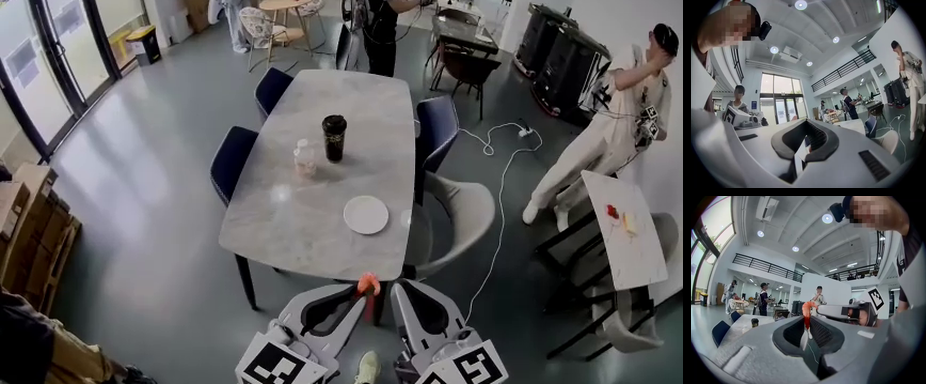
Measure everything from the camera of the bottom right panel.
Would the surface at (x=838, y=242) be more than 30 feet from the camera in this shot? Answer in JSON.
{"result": false}

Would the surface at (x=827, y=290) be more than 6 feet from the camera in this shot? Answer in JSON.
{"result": true}

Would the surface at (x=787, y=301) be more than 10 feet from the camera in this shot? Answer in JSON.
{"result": true}

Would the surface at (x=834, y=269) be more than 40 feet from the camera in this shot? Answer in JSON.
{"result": false}

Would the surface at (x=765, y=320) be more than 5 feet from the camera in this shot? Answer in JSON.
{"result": false}

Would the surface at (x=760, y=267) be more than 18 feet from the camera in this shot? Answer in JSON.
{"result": false}

